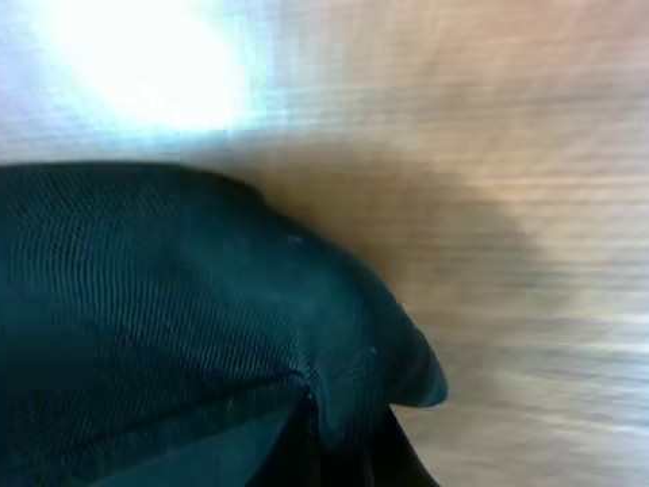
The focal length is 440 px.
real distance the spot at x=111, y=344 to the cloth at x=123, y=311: 11 mm
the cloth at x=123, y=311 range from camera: 119 mm
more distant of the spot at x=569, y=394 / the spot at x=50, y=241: the spot at x=50, y=241
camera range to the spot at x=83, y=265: 120 mm
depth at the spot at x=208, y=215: 108 mm
